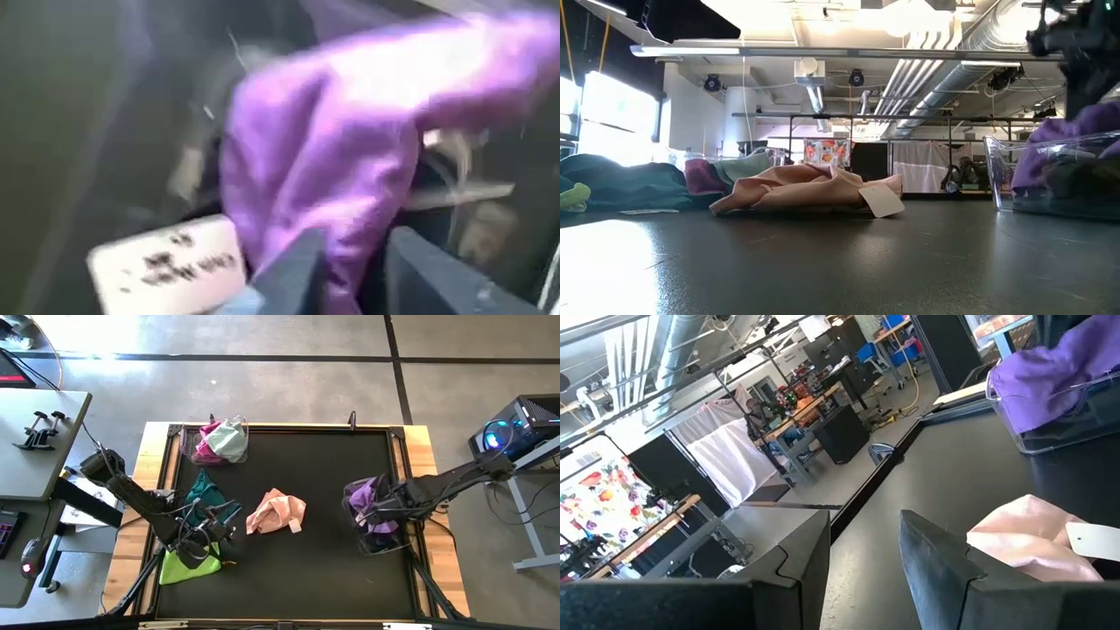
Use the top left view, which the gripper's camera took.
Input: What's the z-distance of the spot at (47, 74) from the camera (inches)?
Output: Approx. 9.4 inches
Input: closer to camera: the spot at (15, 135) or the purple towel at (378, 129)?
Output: The purple towel at (378, 129)
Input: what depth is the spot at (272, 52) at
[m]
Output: Approx. 0.242 metres
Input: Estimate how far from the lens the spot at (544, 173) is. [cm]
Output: Approx. 24.0 centimetres
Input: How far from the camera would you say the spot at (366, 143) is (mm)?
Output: Approx. 114 millimetres
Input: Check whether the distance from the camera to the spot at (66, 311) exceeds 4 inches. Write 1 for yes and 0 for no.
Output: 1
